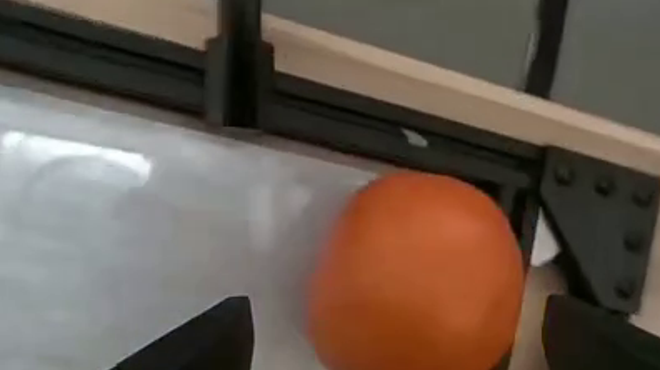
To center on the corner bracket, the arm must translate right.
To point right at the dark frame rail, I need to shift 4.9 centimeters left and 5.0 centimeters up.
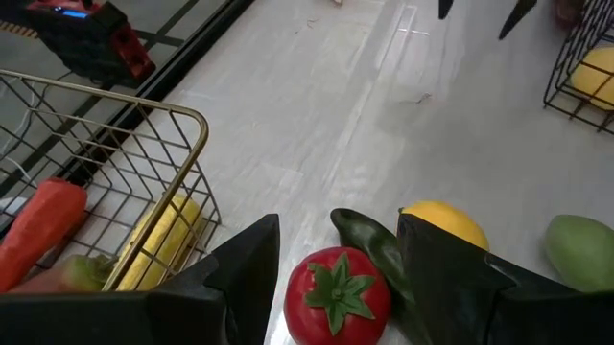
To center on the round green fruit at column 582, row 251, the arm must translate right.
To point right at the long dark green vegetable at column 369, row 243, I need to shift 3.4 centimeters right and 7.1 centimeters down.
